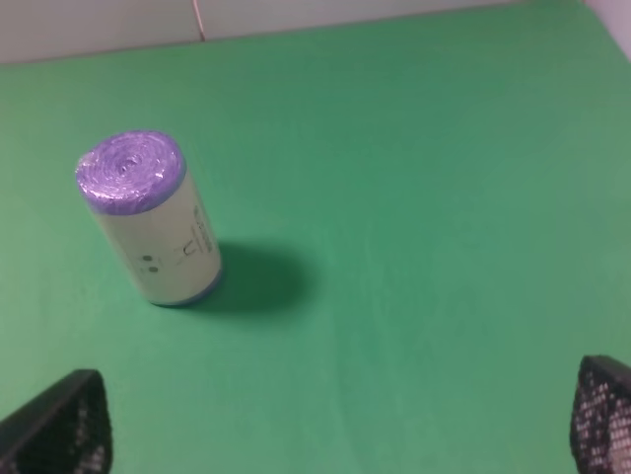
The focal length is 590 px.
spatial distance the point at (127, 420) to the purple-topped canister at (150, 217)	13.0 cm.
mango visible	No.
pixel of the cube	Not in view.
